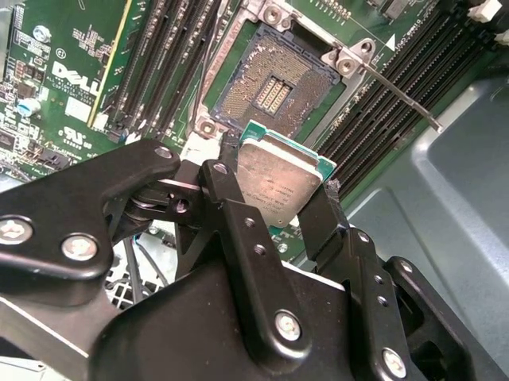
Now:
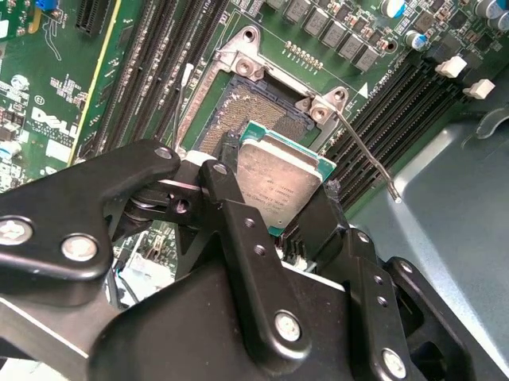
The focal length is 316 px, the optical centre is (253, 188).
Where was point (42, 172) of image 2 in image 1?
[60, 133]
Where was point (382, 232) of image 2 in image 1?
[407, 191]
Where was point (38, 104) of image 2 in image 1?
[59, 58]
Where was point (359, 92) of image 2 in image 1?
[386, 44]
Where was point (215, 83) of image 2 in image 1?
[240, 35]
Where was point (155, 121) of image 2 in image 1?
[178, 76]
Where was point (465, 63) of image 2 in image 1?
[500, 5]
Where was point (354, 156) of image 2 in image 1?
[379, 113]
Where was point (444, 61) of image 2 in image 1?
[479, 4]
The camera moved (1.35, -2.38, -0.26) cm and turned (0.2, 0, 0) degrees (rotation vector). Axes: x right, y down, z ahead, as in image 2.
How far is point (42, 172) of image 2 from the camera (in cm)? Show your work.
Match in image 1: (60, 133)
Lens distortion: small
Corrected for the turn = (60, 133) rotated by (-0.2, 0, 0) degrees = (60, 134)
Parallax in y = 134 - 172 = -38 px
Pixels from centre = 134 - 188 = -54 px
Depth = (focal length × move down - pixels from centre × move ahead) / parallax = (316 × (-2.38) - (-54) × (-0.26)) / (-38) = (-752.08 - 14.04) / (-38) = -766.12 / (-38) = 20.2 cm
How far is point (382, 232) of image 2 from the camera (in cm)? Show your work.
Match in image 1: (407, 191)
Lens distortion: small
Corrected for the turn = (407, 191) rotated by (-0.2, 0, 0) degrees = (407, 192)
Parallax in y = 192 - 232 = -40 px
Pixels from centre = 192 - 188 = 4 px
Depth = (focal length × move down - pixels from centre × move ahead) / parallax = (316 × (-2.38) - 4 × (-0.26)) / (-40) = (-752.08 - (-1.04)) / (-40) = -751.04 / (-40) = 18.8 cm
